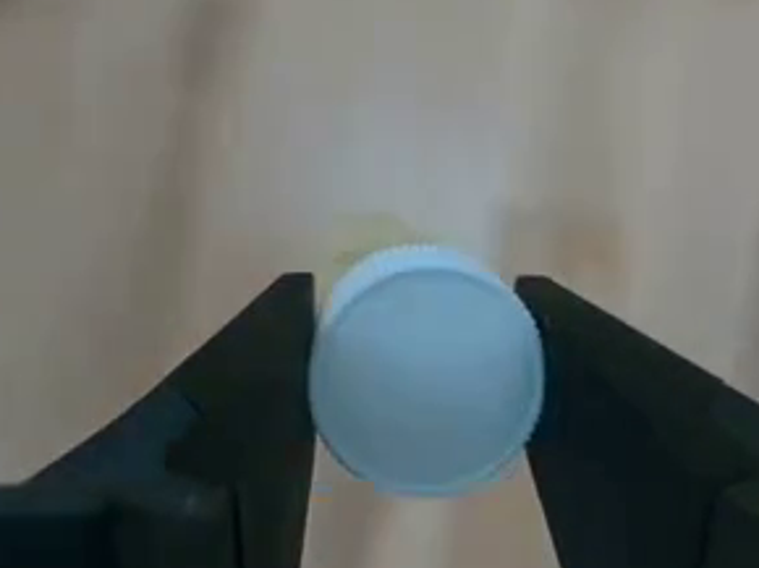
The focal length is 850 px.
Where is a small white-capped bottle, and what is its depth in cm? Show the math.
Position in the image: (427, 372)
Endpoints: (426, 242), (426, 496)
Apparent size = 496 - 242 = 254 px
Actual size ~ 2.7 cm
Depth = focal length * actual size / apparent size = 850 * 2.7 / 254 = 9.0 cm
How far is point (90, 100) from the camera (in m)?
0.260
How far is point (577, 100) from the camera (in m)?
0.275
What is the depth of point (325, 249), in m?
0.261
